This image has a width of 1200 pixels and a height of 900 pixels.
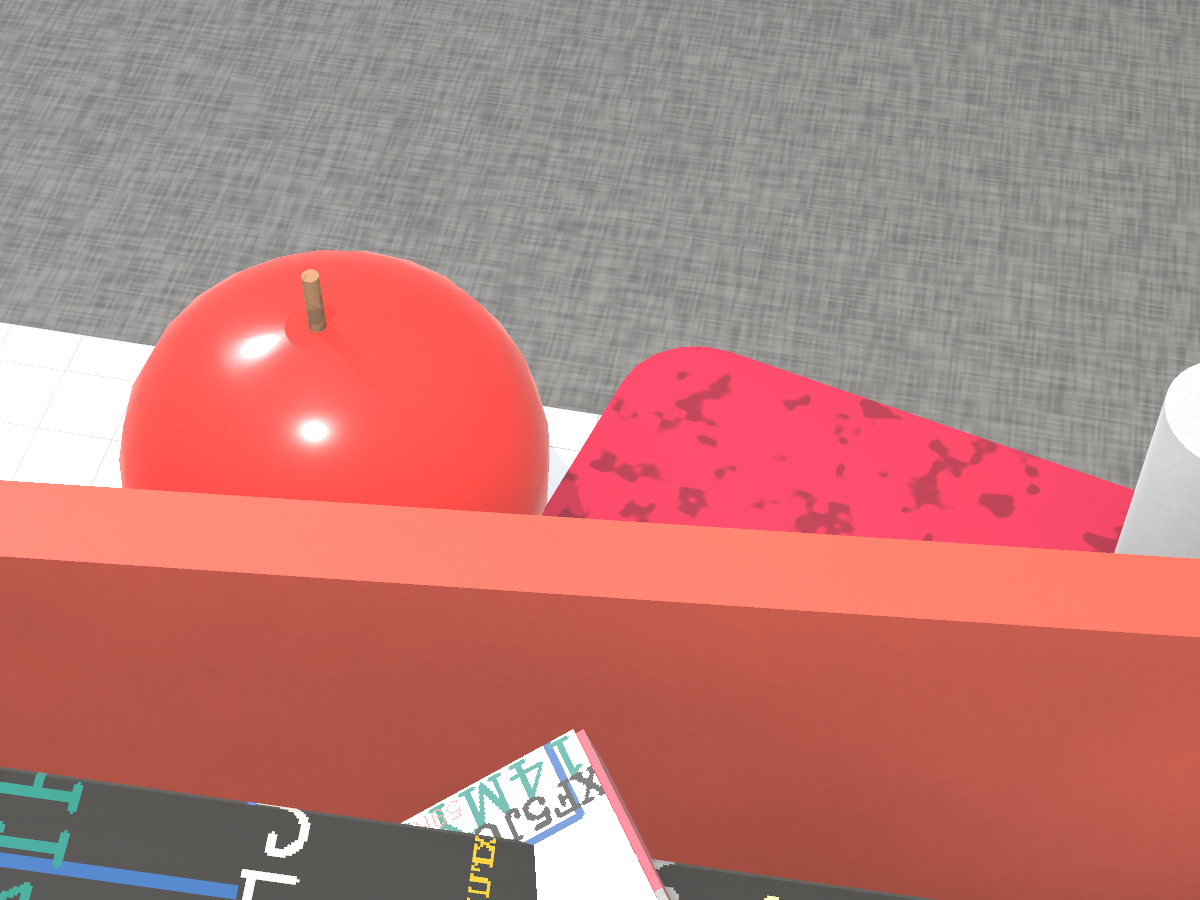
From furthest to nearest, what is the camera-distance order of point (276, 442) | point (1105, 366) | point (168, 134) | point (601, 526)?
1. point (168, 134)
2. point (1105, 366)
3. point (276, 442)
4. point (601, 526)

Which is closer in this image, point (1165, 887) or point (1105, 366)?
point (1165, 887)

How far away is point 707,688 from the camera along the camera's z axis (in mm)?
257

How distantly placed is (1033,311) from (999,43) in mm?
322

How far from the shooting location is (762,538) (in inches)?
9.81

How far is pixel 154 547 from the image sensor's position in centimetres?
24.8

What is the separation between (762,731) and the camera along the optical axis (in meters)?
0.264

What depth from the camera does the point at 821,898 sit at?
22.7 centimetres

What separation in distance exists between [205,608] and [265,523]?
0.013 metres

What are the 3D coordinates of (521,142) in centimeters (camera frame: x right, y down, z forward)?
(-6.5, -25.6, 170.3)

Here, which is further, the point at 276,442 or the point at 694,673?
the point at 276,442

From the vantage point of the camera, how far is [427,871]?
222mm

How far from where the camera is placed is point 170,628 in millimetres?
256

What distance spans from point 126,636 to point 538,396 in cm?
8.2

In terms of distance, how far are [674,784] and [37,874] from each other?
0.301 feet

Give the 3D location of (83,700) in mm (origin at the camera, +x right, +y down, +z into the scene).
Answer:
(-68, 33, 271)

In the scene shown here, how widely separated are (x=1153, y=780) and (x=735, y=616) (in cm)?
6.4

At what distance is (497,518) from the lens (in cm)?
25.1

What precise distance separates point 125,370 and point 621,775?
14.0 centimetres

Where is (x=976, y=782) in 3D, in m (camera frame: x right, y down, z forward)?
(0.049, 0.044, 0.269)

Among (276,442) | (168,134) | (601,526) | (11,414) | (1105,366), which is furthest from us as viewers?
(168,134)

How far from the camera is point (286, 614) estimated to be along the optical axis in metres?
0.252
